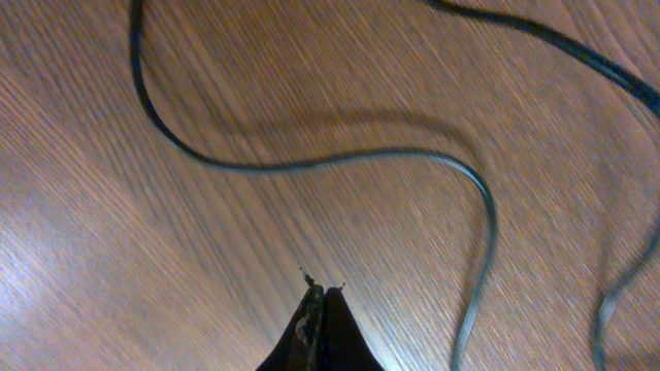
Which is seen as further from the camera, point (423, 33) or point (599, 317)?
point (599, 317)

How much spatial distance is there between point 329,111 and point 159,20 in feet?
0.236

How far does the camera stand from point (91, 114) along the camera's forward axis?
131 mm

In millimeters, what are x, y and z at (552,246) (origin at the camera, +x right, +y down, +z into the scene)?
(94, 26, 142)

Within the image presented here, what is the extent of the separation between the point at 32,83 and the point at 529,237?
20.9cm

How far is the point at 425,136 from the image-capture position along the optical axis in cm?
13.3

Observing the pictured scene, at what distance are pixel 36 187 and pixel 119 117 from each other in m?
0.047

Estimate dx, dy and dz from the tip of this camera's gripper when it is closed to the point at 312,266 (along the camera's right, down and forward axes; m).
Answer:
(-0.007, 0.001, 0.048)

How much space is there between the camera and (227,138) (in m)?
0.132

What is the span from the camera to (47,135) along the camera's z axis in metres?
0.132

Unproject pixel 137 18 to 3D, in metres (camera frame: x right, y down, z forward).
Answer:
(-0.072, -0.063, 0.124)

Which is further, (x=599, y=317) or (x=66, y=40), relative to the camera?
(x=599, y=317)

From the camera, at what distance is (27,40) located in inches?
4.92

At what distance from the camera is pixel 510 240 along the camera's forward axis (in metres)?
0.141

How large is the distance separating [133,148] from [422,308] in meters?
0.138

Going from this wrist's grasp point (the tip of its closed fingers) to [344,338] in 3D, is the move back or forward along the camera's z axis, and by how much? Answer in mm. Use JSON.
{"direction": "back", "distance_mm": 30}

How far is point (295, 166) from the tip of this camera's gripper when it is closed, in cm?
5.9

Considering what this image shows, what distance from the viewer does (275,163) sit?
134 millimetres

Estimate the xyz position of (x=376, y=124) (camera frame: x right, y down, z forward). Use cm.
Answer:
(1.8, -2.4, 13.1)

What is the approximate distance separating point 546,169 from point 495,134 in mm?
26

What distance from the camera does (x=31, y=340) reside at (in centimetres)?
15.0

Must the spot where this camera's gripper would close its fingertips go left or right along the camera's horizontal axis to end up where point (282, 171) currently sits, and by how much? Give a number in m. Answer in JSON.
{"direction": "left", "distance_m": 0.019}

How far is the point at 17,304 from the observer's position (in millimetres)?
145

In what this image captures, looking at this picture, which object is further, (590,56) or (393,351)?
(393,351)

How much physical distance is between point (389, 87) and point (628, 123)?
0.097 metres
